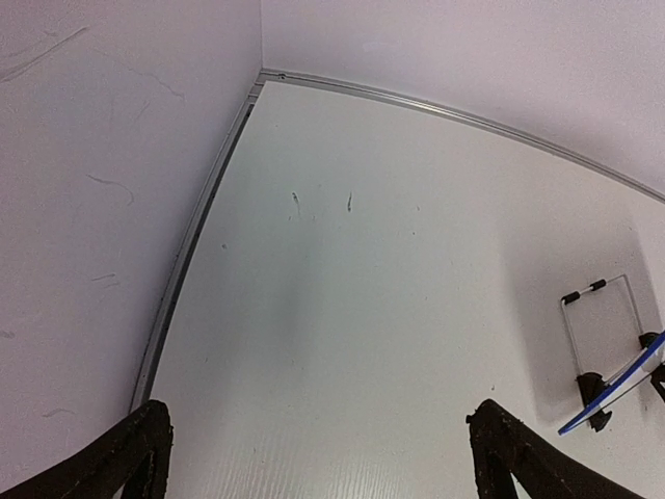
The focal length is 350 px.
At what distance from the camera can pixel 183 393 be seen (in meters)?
0.301

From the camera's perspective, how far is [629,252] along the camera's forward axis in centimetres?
42.1

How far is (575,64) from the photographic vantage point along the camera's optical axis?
0.381 meters

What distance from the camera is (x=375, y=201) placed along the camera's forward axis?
41.3cm

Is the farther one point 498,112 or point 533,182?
point 498,112

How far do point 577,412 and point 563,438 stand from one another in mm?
37

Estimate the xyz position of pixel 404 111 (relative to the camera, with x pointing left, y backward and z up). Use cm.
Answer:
(-12.0, -48.9, 19.4)

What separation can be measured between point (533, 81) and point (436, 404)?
46.8 centimetres

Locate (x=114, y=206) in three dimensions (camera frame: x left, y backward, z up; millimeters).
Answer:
(160, -239, 28)

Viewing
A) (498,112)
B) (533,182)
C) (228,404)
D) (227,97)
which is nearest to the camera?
(228,404)

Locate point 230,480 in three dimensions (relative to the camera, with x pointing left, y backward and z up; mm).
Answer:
(86, -269, -219)

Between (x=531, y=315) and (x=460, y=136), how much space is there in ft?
0.888

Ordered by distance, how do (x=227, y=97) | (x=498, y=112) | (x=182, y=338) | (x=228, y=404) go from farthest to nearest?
(x=498, y=112) → (x=227, y=97) → (x=182, y=338) → (x=228, y=404)

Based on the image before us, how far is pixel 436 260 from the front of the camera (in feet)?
1.266

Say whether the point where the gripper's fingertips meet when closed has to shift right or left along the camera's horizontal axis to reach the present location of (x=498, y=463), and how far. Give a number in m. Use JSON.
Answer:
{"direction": "right", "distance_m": 0.048}

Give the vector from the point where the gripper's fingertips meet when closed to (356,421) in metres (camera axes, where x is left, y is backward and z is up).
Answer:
(-0.031, -0.211, -0.116)

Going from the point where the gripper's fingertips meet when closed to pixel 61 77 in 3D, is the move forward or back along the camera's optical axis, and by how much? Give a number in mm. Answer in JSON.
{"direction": "forward", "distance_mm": 55}

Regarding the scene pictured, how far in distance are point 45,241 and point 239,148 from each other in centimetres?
29.5

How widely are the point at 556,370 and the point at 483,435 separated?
1.152 ft

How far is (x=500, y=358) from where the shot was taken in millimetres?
340

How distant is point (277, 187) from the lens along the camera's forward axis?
1.346ft

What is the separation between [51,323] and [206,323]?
16.6cm

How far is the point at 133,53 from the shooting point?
0.207 m

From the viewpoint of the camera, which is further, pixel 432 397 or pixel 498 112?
pixel 498 112

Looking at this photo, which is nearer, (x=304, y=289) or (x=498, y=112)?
(x=304, y=289)

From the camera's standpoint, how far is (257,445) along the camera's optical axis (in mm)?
287

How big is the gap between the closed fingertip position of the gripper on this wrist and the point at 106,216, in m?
0.224
